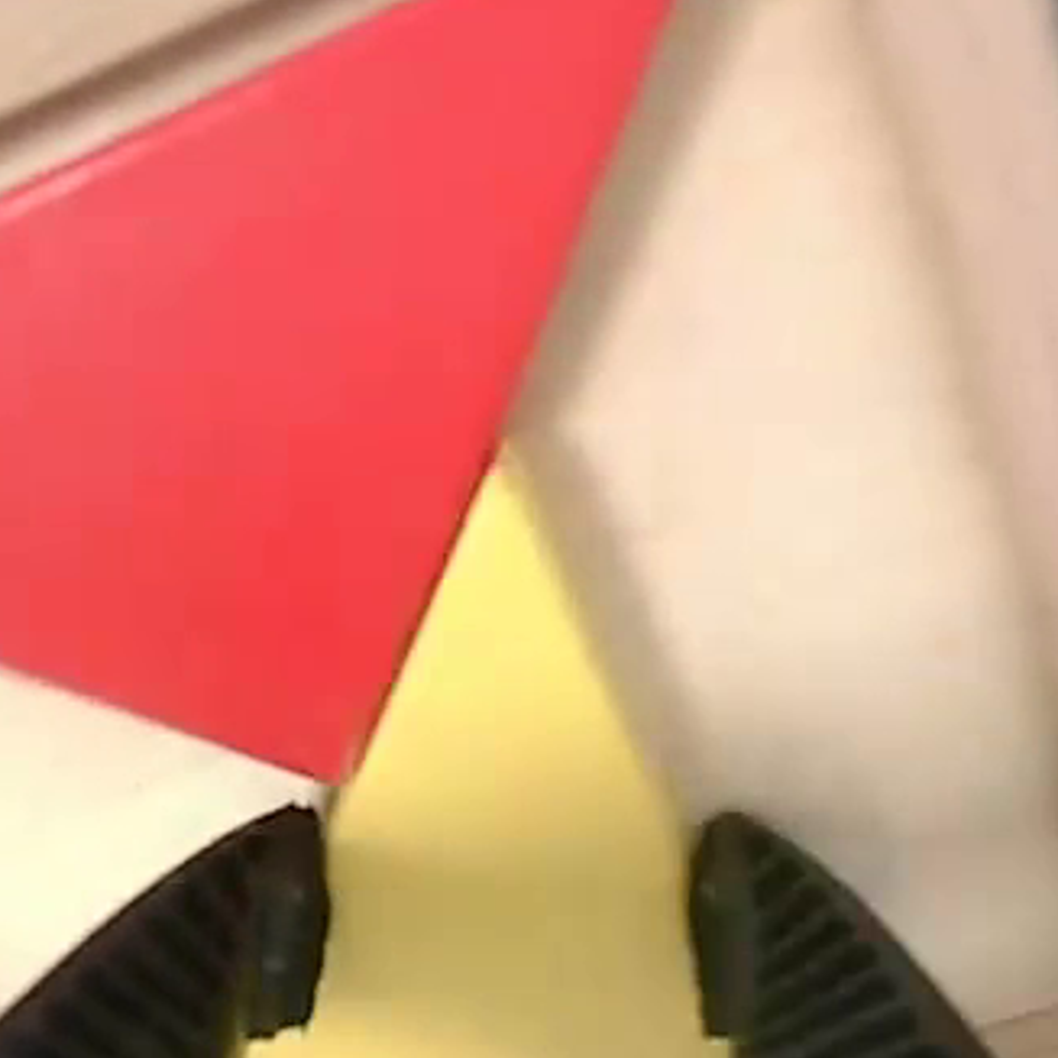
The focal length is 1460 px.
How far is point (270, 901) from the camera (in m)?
0.109
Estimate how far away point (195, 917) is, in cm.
10.5
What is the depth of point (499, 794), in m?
0.116
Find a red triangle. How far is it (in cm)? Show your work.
Position in the image: (140, 435)
Endpoints: (80, 163), (358, 751)
Apparent size = √((358 - 80)² + (751 - 163)²) = 650 px
Real size ≈ 4.7 cm
Depth = focal length × real size / apparent size = 1460 × 4.7 / 650 = 10.6 cm
